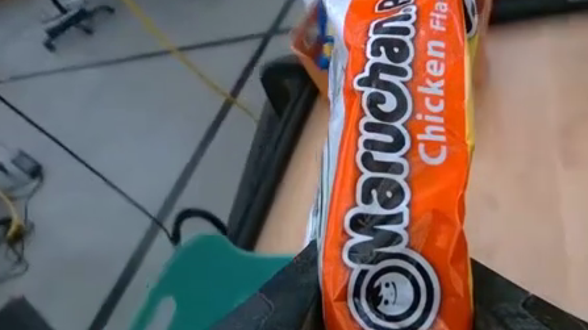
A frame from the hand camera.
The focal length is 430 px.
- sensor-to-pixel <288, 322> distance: 6 cm
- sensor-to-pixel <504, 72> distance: 43 cm
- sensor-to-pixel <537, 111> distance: 38 cm
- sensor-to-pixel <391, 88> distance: 8 cm
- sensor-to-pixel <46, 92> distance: 339 cm
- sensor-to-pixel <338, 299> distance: 7 cm
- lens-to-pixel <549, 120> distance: 36 cm
